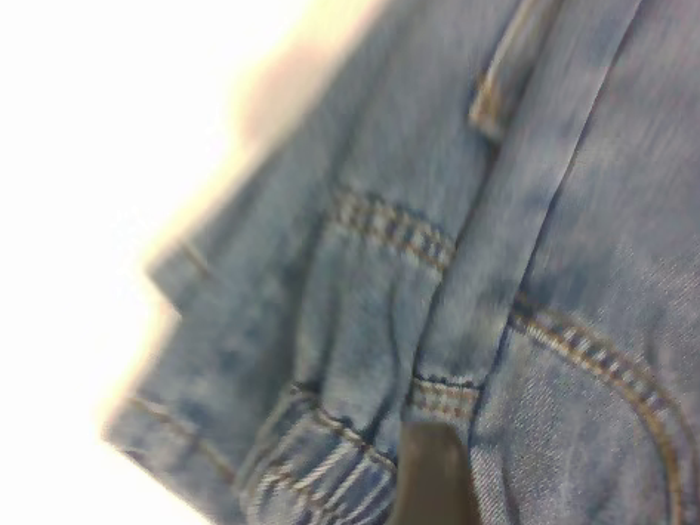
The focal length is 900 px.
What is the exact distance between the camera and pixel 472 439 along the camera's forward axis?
280 mm

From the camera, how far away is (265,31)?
0.31 meters

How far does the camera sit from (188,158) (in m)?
0.31

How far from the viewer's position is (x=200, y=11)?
0.31 m

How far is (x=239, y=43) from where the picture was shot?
0.31 m

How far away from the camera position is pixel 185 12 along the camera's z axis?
1.009ft

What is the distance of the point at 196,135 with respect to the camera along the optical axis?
1.015 feet
